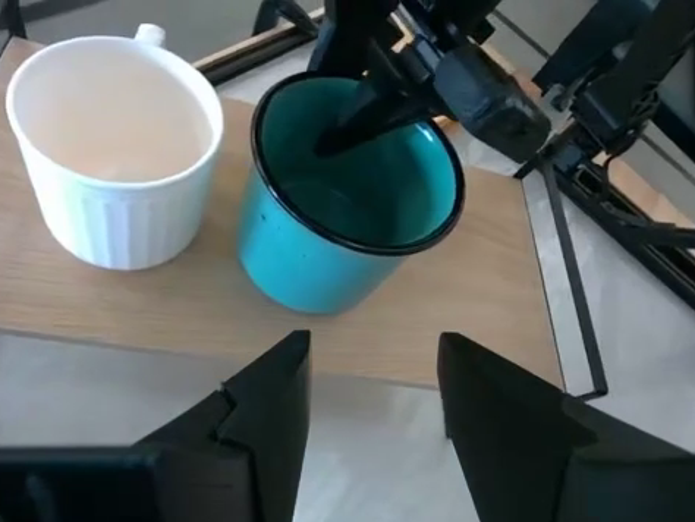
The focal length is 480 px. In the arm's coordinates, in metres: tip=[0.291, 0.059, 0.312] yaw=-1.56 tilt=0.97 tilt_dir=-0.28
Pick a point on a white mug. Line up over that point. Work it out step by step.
White mug: at (122, 147)
Going straight down, the gripper lands at: (234, 467)
Gap right in the image ≈ -0.085 m
Gap up in the image ≈ 0.148 m
Image right, in the arm's axes = (cos(yaw), sin(yaw)) = (cos(-1.56), sin(-1.56)) = (0.011, -1.000)
Image up, in the arm's axes = (-sin(yaw), cos(yaw)) = (1.000, 0.011)
Move = gap right · image right + gap up · image up = -0.085 · (0.011, -1.000) + 0.148 · (1.000, 0.011) = (0.147, 0.087) m
Target = tip + move = (0.291, 0.059) + (0.147, 0.087) = (0.438, 0.146) m
Distance to move = √(0.147² + 0.087²) = 0.171 m
Lined up before the move (within 0.02 m)? 0.171 ≥ 0.02, so no
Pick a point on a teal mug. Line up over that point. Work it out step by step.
Teal mug: at (352, 198)
Going straight down, the gripper lands at: (234, 467)
Gap right in the image ≈ 0.051 m
Gap up in the image ≈ 0.157 m
Image right, in the arm's axes = (cos(yaw), sin(yaw)) = (cos(-1.56), sin(-1.56)) = (0.011, -1.000)
Image up, in the arm's axes = (-sin(yaw), cos(yaw)) = (1.000, 0.011)
Move = gap right · image right + gap up · image up = 0.051 · (0.011, -1.000) + 0.157 · (1.000, 0.011) = (0.158, -0.049) m
Target = tip + move = (0.291, 0.059) + (0.158, -0.049) = (0.449, 0.010) m
Distance to move = √(0.158² + (-0.049)²) = 0.165 m
Lined up before the move (within 0.02 m)? 0.165 ≥ 0.02, so no
